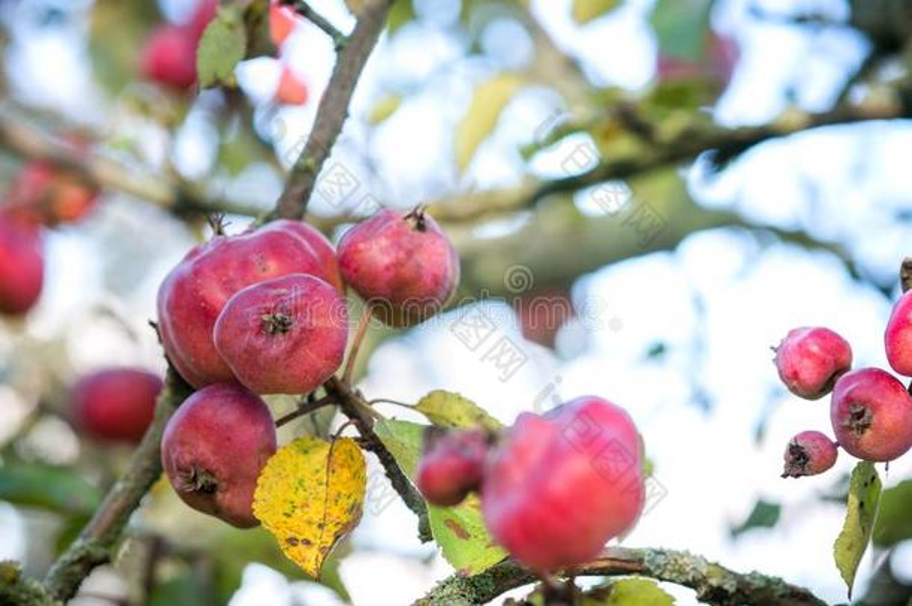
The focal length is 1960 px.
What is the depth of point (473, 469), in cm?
44.2
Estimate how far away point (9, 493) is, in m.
0.879
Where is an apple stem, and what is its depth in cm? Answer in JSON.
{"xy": [356, 344], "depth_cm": 61.7}
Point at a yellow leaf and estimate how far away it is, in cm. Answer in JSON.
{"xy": [311, 497], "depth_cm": 58.5}
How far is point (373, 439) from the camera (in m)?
0.613
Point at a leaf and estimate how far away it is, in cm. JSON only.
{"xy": [443, 521], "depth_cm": 57.4}
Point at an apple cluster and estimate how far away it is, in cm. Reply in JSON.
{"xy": [277, 335], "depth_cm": 56.7}
